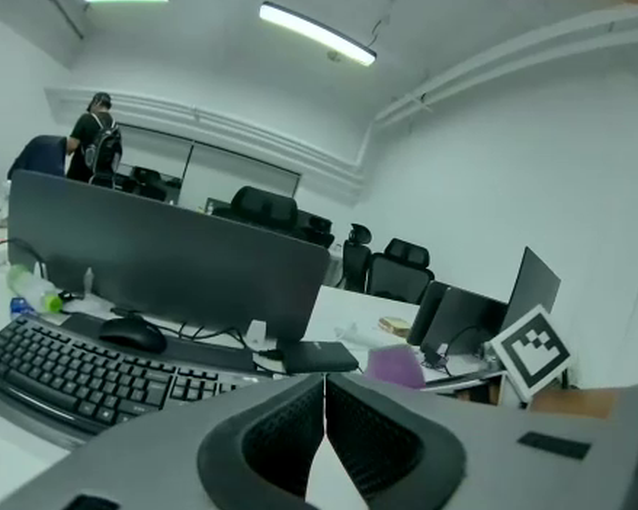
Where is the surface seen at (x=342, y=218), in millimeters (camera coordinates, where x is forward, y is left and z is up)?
(3682, -391, 618)

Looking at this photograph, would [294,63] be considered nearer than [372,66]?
No

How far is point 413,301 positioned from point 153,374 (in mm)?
1677

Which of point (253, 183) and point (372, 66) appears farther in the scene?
point (253, 183)

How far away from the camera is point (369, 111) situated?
10.066 ft

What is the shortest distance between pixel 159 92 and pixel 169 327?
3.58 meters

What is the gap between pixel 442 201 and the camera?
1974 millimetres

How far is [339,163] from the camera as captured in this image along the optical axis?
9.935ft

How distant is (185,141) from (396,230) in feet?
10.85

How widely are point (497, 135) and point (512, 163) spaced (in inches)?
13.80

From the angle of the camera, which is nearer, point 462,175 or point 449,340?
point 449,340

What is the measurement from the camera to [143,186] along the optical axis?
6.193 feet

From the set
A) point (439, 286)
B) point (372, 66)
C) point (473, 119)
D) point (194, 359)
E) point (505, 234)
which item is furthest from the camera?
point (372, 66)

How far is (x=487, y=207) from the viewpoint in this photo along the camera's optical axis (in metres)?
1.50

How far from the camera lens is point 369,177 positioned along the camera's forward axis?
3.44m

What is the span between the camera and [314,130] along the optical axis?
2949mm

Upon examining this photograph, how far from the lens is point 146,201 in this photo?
35.4 cm

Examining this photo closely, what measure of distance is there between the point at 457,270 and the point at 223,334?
182.4 centimetres

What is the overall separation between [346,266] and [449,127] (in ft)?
6.36

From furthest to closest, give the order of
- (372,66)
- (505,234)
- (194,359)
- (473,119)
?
(372,66) > (473,119) > (505,234) > (194,359)

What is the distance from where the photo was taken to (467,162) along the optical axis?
1763 mm

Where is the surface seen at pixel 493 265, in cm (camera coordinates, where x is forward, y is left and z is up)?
(136.7, -128.3, -6.2)

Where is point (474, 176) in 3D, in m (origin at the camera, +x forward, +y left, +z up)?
(1.668, -1.375, 0.715)
